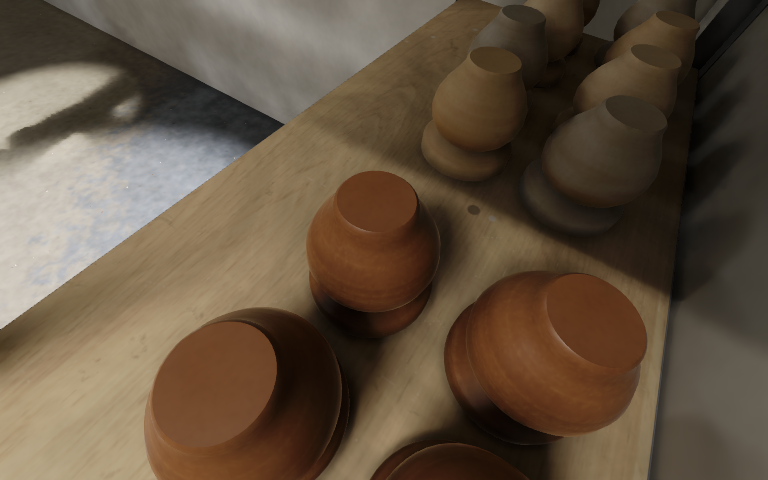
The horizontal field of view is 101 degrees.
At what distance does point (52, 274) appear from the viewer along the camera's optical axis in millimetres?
1252

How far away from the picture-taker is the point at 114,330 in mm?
243

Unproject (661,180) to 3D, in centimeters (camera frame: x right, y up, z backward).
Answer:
(33.0, 7.1, -37.8)

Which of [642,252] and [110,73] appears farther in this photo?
[110,73]

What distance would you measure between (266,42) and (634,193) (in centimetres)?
167.1

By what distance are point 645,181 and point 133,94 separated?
2.52 metres

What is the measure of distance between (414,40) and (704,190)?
1.466ft

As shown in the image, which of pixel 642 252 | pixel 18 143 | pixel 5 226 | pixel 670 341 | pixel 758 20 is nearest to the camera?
pixel 670 341

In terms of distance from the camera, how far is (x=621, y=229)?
332 millimetres

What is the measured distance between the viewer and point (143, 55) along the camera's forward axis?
7.032 feet

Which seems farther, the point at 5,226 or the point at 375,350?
the point at 5,226

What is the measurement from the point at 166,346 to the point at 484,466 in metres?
0.23

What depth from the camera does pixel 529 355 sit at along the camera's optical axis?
0.533 ft

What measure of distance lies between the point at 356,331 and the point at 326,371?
0.07 meters

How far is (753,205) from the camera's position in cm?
26.4

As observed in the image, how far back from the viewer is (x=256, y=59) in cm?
159.5

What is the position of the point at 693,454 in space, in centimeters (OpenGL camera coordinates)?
(19.3, -13.4, -19.8)

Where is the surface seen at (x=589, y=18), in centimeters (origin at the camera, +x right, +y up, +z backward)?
(31.7, 34.2, -49.0)

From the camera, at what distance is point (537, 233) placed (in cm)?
32.1

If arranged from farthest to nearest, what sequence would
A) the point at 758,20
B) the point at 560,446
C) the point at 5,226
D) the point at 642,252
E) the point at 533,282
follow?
the point at 5,226, the point at 758,20, the point at 642,252, the point at 560,446, the point at 533,282

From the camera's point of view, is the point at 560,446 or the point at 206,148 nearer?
the point at 560,446

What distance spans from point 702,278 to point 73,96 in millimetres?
2765

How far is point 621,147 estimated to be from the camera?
0.26 m
